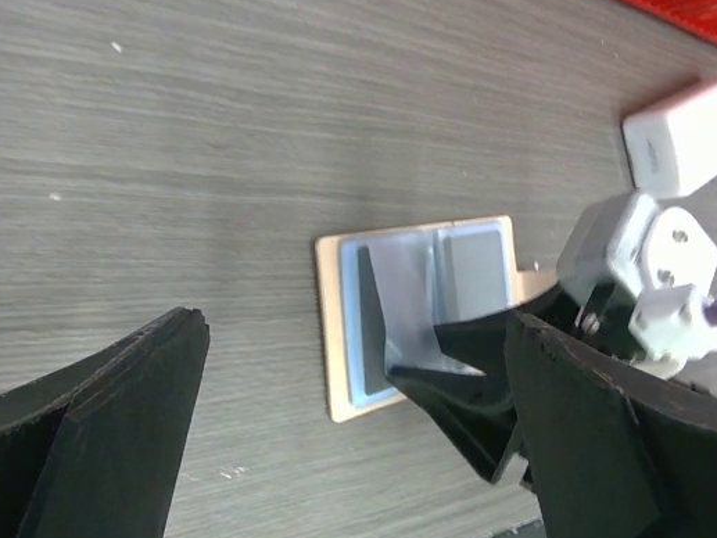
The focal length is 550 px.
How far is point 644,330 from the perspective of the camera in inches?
6.58

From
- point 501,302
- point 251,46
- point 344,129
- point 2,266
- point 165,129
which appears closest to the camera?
point 2,266

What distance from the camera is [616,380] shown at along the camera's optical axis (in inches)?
3.57

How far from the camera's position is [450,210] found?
35.2 centimetres

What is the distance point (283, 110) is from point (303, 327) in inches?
4.58

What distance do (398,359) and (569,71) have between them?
0.264 metres

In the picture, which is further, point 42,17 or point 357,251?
point 357,251

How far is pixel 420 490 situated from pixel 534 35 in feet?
1.073

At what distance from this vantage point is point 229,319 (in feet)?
0.896

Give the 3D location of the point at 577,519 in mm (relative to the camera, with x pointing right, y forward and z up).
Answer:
(41, 102, -47)

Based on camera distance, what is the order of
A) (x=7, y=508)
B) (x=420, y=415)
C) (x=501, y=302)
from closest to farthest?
(x=7, y=508) → (x=420, y=415) → (x=501, y=302)

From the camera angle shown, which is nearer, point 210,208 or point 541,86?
point 210,208

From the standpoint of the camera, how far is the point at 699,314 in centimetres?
15.8

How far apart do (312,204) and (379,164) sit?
0.051 m

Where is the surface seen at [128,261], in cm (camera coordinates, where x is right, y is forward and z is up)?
(-10.4, 24.6, 0.4)

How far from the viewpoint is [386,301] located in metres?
0.325

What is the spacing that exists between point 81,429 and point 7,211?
176 millimetres

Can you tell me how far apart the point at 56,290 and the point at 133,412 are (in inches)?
6.09

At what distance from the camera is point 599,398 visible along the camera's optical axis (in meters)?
0.091

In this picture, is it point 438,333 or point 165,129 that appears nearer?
point 165,129

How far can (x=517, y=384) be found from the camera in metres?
0.137

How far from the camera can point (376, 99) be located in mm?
317

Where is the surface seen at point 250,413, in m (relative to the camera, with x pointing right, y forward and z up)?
(-0.055, 0.281, -0.074)
